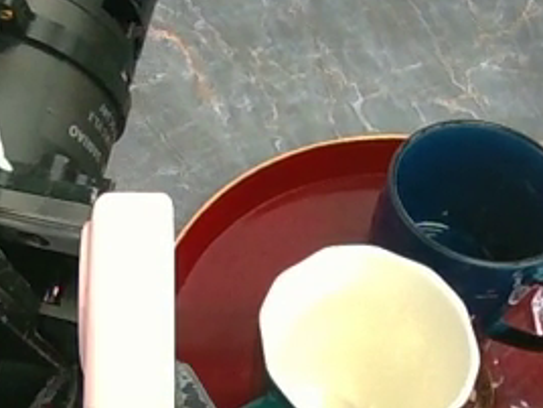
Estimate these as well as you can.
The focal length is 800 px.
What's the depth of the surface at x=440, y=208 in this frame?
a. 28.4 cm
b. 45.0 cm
b
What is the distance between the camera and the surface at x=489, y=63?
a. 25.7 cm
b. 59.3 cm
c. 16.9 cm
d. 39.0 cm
b
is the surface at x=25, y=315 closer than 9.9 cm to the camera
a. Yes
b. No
b
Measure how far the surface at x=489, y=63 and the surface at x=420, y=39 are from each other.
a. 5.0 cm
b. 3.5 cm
a
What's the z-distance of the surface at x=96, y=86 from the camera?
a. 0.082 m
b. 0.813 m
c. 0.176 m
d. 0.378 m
c
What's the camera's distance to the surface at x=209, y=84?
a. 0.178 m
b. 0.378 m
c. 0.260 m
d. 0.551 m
d
